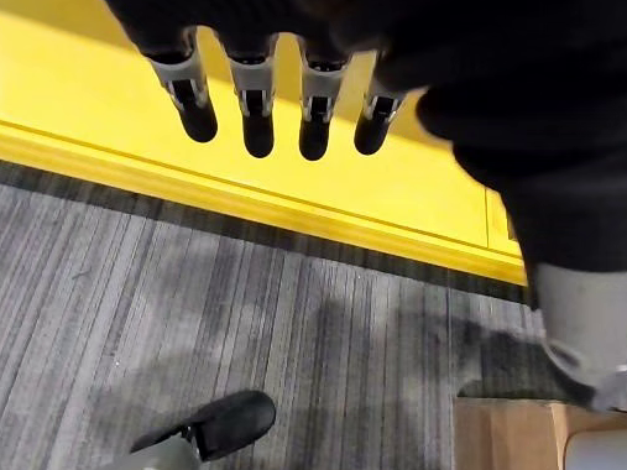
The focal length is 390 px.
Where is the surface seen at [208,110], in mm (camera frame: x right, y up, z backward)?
(-39, 46, -144)

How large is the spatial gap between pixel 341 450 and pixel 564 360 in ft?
1.331

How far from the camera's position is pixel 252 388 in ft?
1.666

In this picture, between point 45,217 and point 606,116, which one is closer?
point 606,116

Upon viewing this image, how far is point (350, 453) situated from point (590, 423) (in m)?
0.279

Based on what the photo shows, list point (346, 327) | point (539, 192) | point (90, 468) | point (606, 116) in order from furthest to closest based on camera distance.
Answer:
1. point (346, 327)
2. point (90, 468)
3. point (539, 192)
4. point (606, 116)

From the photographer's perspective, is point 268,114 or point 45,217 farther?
point 45,217

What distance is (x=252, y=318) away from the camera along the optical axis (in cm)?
53.9

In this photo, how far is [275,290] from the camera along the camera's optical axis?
0.561 meters

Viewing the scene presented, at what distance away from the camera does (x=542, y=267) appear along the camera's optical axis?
147 millimetres

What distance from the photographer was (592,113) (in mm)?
81

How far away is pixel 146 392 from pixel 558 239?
0.490m

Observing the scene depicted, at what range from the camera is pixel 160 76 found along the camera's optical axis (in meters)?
0.115

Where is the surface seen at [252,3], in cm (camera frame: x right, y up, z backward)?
(-1.1, 4.2, -7.1)

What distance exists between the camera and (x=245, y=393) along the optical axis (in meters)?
0.499

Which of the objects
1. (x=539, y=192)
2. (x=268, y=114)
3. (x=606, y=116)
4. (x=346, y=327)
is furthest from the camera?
(x=346, y=327)

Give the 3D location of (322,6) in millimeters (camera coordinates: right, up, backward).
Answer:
(1, 38, -66)

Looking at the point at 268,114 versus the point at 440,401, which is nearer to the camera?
the point at 268,114

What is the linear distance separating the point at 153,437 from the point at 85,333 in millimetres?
156

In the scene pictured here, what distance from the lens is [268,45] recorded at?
0.088 meters

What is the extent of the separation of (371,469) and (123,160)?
19.27 inches

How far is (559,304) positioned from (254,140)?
5.63 inches

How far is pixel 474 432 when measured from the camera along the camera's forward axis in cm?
53.7
